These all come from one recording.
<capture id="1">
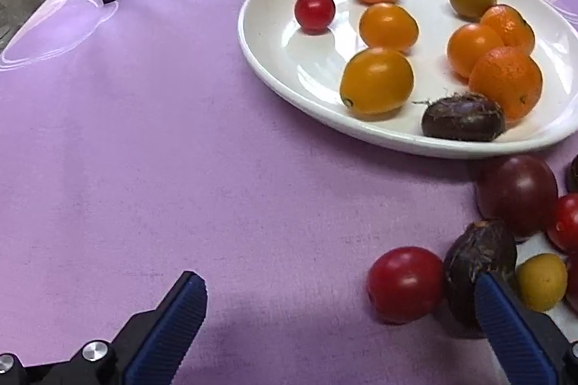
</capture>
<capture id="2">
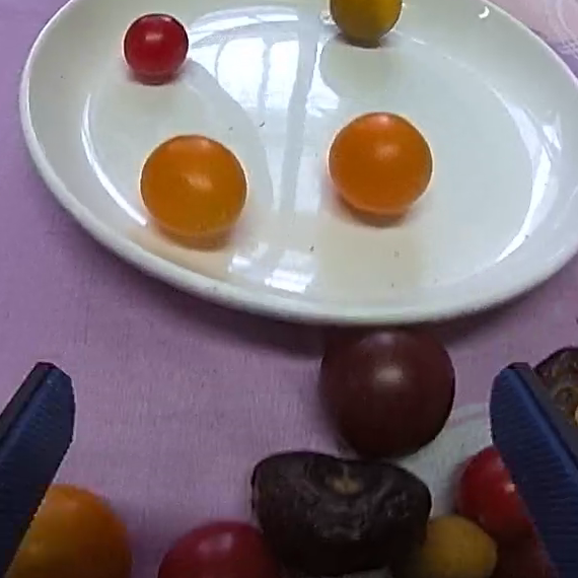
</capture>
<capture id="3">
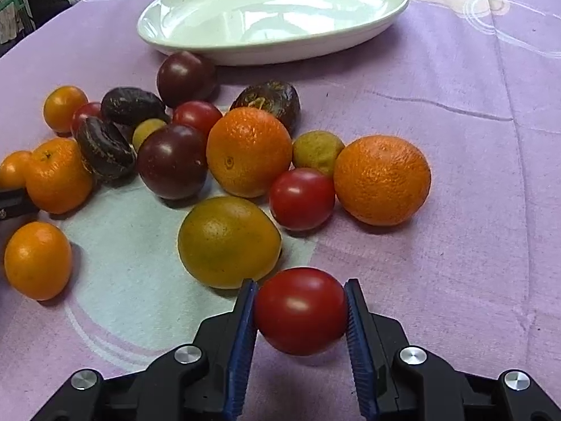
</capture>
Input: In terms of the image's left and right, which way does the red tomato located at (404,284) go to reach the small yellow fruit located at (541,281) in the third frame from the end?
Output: Right
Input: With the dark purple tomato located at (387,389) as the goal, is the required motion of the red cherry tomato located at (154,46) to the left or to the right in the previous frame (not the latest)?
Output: Right
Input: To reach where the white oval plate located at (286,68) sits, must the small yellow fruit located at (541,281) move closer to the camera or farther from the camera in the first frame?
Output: Farther
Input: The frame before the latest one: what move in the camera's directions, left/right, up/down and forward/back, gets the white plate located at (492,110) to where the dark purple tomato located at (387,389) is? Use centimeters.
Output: Left by 7.7 centimeters, then down by 10.0 centimeters, then back by 13.3 centimeters
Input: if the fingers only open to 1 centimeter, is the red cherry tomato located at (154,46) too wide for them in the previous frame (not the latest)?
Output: Yes
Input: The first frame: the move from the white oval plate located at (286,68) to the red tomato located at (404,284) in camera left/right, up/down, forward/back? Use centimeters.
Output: Right by 5.8 centimeters, then down by 10.9 centimeters, then back by 9.5 centimeters
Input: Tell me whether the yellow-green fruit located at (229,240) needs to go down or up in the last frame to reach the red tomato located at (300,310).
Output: Down
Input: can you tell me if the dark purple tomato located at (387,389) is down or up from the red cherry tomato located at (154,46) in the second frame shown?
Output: Down
